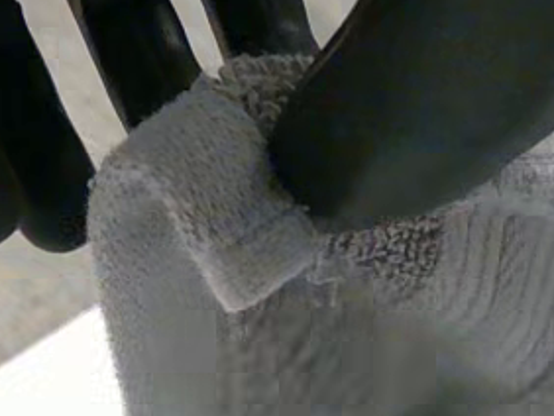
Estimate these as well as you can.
Depth of the spot at pixel [73, 93] from the viewer in cm?
Answer:
59.3 cm
Where along the depth axis is the spot at pixel [69, 69], counting from the camera in cm?
Answer:
58.9 cm
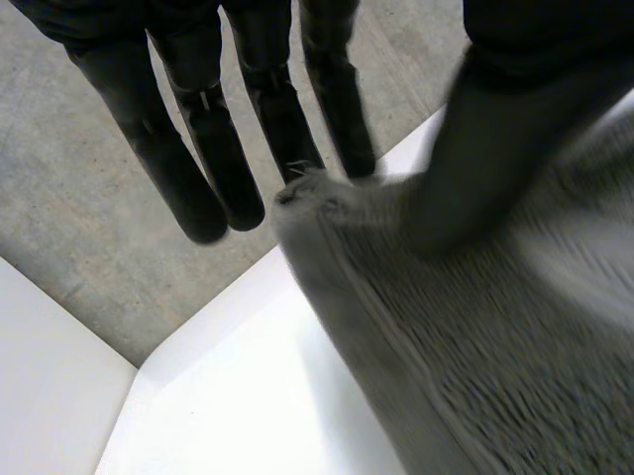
Depth of the spot at pixel [103, 452] from the viewer in cm?
Answer:
40.1 cm
Where along the depth axis is the spot at pixel [114, 209], counting from the camera in cm?
Answer:
51.6 cm
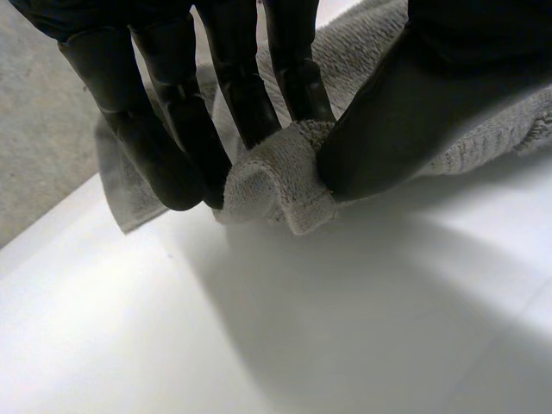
Depth of the spot at pixel [99, 200] from the viewer in cm?
Answer:
38.1 cm
Where along the depth axis is the spot at pixel [72, 155], counting from the camera in cm?
Answer:
49.8 cm
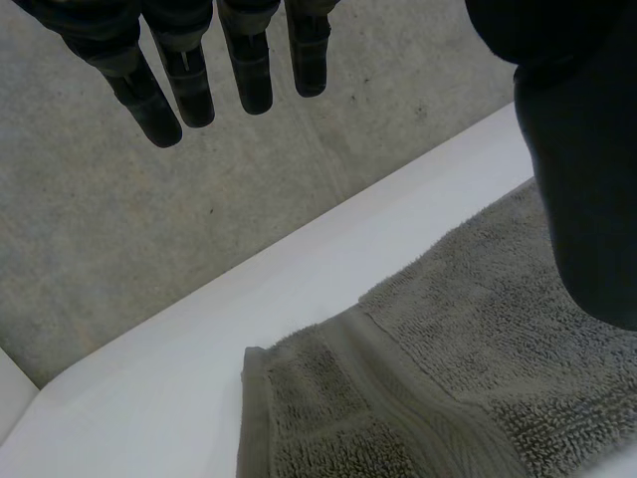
Depth of the spot at pixel [362, 18] from the viewer in cm?
Answer:
66.3 cm
Where along the depth axis is the spot at pixel [436, 117], counting from the camera in cm?
Answer:
74.0 cm
